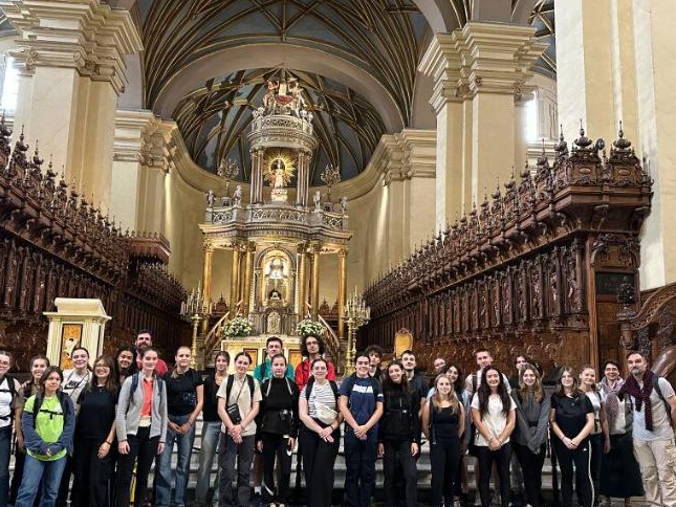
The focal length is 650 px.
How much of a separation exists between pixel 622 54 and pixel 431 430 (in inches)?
244

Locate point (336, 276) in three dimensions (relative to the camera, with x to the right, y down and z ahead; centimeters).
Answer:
(-5, 100, 2861)

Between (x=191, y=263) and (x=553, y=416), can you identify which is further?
(x=191, y=263)

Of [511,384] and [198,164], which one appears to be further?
[198,164]

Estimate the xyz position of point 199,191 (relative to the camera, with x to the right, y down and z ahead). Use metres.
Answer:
(-6.37, -2.87, 29.86)

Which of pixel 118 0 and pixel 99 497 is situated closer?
pixel 99 497

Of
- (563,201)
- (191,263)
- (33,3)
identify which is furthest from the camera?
(191,263)

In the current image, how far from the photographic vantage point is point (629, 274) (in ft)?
25.7

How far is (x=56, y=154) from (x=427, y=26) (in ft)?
40.7

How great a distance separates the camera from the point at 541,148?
22843 millimetres

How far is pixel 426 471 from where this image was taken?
582 centimetres

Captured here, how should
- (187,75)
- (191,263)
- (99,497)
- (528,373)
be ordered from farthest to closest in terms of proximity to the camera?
(191,263) → (187,75) → (528,373) → (99,497)

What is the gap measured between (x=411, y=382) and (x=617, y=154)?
4409 mm

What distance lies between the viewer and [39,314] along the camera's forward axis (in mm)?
10320

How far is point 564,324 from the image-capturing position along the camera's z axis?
8.14m

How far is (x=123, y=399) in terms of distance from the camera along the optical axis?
15.1 feet

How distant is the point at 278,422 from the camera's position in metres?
5.13

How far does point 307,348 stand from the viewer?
551 cm

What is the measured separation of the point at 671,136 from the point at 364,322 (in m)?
12.3

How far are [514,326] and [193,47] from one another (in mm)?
16863

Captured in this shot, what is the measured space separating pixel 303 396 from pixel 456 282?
802 cm

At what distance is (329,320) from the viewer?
2329 centimetres

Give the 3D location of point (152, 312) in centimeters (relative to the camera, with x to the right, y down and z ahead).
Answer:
(-540, 173, 1879)
